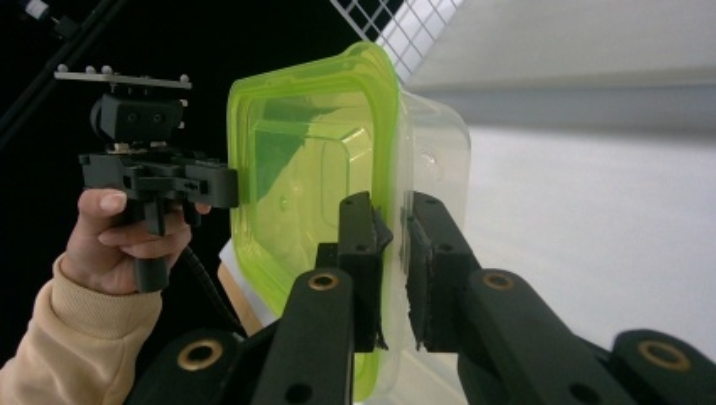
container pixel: column 330, row 169
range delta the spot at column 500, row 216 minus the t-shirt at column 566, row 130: No t-shirt in view
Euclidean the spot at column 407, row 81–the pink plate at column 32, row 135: No pink plate visible
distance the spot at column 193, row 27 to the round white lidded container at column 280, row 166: Round white lidded container not found
